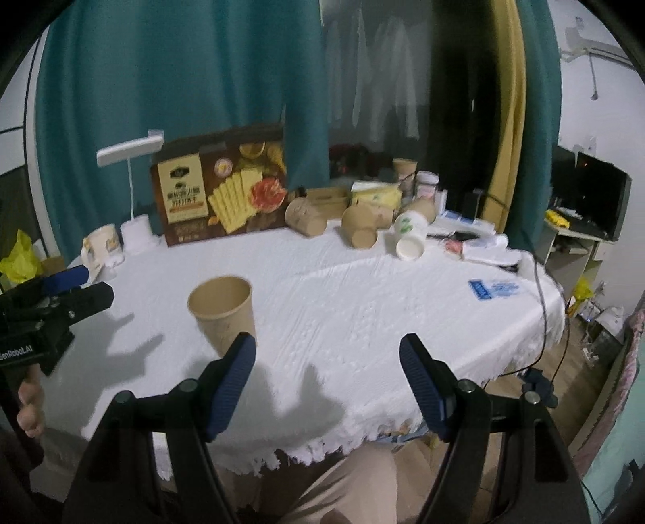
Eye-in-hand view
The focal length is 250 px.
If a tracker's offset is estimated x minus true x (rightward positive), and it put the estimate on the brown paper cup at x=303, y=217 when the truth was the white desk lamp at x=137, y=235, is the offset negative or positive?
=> Positive.
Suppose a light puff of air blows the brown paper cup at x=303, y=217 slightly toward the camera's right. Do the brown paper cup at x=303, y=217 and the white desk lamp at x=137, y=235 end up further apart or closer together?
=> Further apart.
